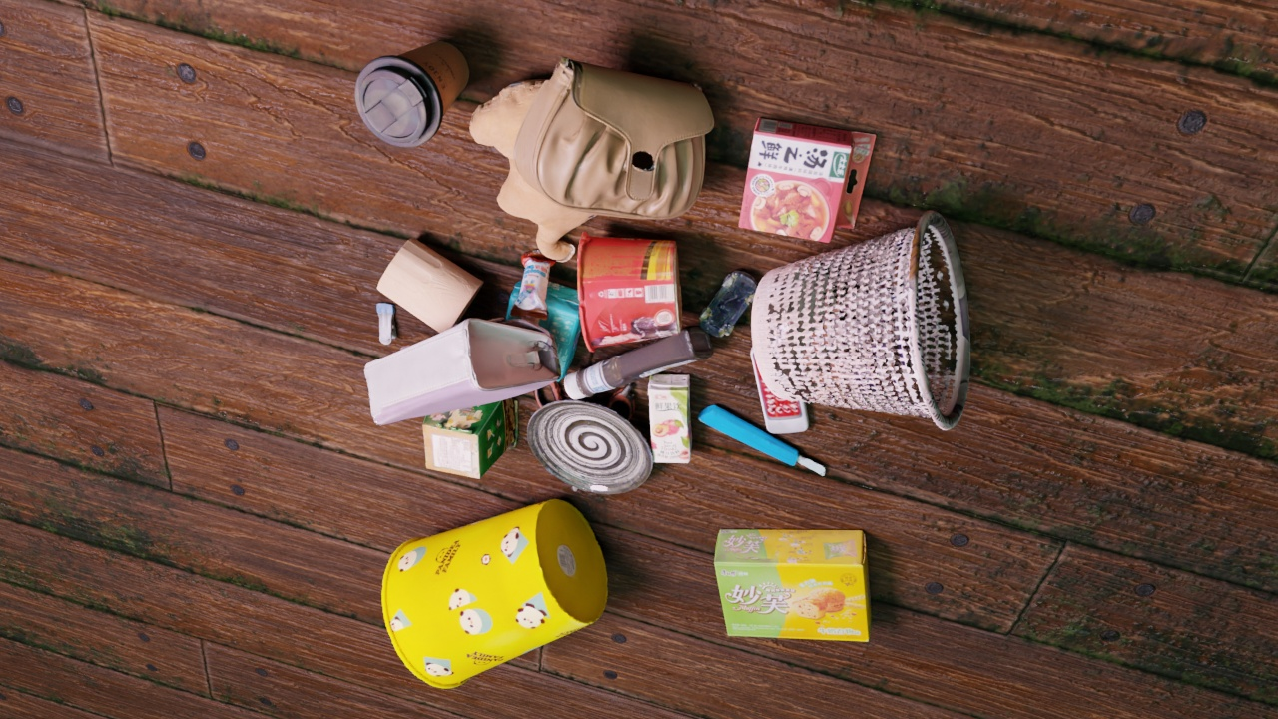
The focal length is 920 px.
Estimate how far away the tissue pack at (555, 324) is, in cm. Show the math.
Edge pixels: (561, 284), (561, 379)
Real span parallel to the image plane ≈ 12.1 cm
Span in the image = 379 - 284 = 95 px
Depth = focal length * real span / span in the image = 920 * 12.1 / 95 = 117.2 cm
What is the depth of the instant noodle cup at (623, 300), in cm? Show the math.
Edge pixels: (593, 236), (593, 352)
Real span parallel to the image plane ≈ 13.4 cm
Span in the image = 352 - 236 = 116 px
Depth = focal length * real span / span in the image = 920 * 13.4 / 116 = 106.3 cm
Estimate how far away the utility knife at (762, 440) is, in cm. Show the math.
Edge pixels: (701, 410), (826, 473)
Real span parallel to the image plane ≈ 18.5 cm
Span in the image = sqrt((826 - 701)^2 + (473 - 410)^2) = 140 px
Depth = focal length * real span / span in the image = 920 * 18.5 / 140 = 121.6 cm
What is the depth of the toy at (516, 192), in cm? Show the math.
Edge pixels: (502, 88), (564, 262)
Real span parallel to the image plane ≈ 20.7 cm
Span in the image = sqrt((564 - 502)^2 + (262 - 88)^2) = 185 px
Depth = focal length * real span / span in the image = 920 * 20.7 / 185 = 102.9 cm
